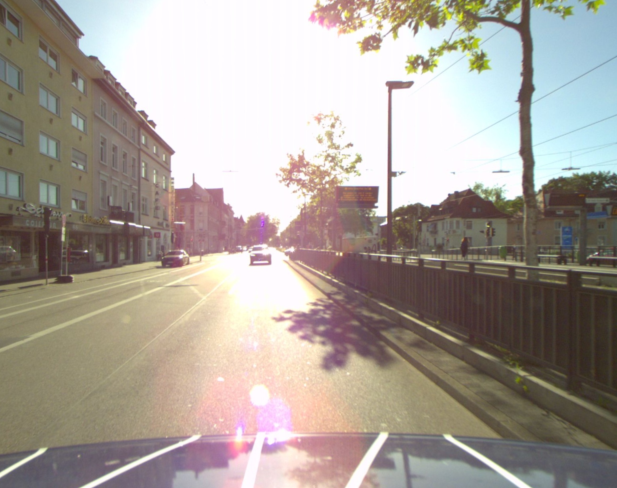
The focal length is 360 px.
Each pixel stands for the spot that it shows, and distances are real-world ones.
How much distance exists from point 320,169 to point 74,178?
16880 millimetres

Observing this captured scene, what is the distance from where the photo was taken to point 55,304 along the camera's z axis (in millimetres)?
10706

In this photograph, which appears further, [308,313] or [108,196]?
[108,196]

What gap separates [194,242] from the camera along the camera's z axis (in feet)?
210

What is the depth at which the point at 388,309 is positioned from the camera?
7298 millimetres

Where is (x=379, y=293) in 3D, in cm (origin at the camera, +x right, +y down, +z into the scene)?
(144, 104, 790)

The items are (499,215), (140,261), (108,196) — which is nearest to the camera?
(108,196)

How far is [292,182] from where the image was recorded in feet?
57.7

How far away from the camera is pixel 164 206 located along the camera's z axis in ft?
144

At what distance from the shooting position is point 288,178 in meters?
18.1

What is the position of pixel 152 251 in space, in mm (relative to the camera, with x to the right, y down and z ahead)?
(-18111, 865, 39723)

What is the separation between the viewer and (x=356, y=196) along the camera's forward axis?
1429cm

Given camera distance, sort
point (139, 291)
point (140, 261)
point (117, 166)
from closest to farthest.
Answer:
point (139, 291)
point (117, 166)
point (140, 261)

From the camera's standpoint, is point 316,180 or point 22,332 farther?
point 316,180

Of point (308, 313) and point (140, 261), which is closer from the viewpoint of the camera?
point (308, 313)

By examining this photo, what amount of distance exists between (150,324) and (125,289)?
815cm

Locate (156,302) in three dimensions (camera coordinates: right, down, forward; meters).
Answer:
(-4.85, 1.84, 10.94)

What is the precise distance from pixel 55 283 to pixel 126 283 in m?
3.30

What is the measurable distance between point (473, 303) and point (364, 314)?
12.9ft

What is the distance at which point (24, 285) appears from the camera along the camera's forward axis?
15.1 meters

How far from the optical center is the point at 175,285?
52.3 feet

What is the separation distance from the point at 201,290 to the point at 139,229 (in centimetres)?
2073

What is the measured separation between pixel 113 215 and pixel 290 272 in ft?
55.0
